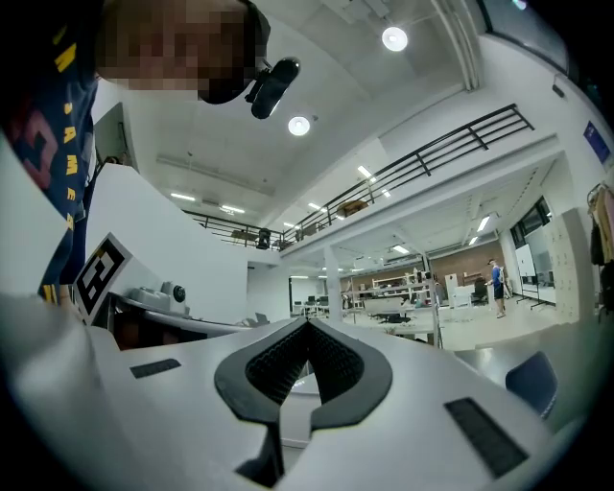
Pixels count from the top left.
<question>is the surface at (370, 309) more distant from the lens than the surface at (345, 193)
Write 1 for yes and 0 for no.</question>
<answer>0</answer>
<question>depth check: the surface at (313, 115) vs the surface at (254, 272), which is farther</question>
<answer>surface at (254, 272)</answer>
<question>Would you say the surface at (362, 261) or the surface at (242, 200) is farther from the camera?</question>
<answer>surface at (242, 200)</answer>
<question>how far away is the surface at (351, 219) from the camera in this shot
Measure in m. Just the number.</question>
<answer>3.04</answer>
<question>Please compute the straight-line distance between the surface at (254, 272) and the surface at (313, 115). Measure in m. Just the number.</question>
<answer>5.79</answer>
